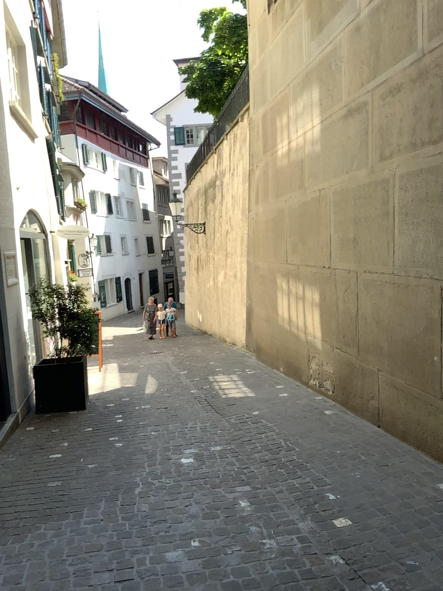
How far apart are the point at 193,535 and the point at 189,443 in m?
1.67

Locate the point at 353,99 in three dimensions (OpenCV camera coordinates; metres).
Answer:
(1.27, -1.89, 4.79)

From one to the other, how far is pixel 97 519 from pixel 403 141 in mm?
3577

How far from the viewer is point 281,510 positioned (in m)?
3.21

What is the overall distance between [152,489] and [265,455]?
3.49 ft

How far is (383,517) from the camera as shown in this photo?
3.01 meters

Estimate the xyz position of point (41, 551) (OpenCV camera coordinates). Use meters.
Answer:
(-1.04, 1.49, 2.84)

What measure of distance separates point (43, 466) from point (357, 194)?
149 inches

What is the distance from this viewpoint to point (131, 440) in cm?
476

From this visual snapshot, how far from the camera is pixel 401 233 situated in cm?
402

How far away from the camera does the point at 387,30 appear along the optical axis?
162 inches

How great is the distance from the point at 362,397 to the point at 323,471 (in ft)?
4.41

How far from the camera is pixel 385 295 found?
14.3ft

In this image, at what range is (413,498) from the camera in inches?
126

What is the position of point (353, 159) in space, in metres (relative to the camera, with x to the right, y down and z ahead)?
(1.28, -1.32, 4.84)

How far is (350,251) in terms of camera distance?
4.98m

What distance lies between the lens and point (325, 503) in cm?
326
